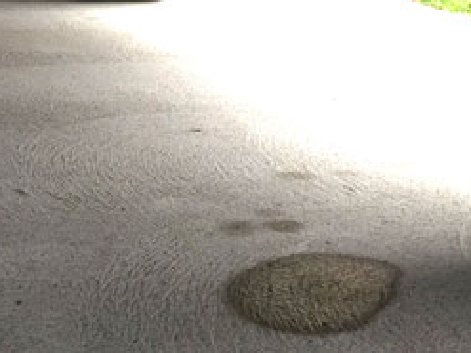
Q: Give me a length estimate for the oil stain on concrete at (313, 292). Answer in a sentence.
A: The span of the oil stain on concrete at (313, 292) along its longest direction is 0.5 ft.
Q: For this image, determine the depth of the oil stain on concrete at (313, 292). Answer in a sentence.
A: The camera's distance to the oil stain on concrete at (313, 292) comes out to 4.0 ft.
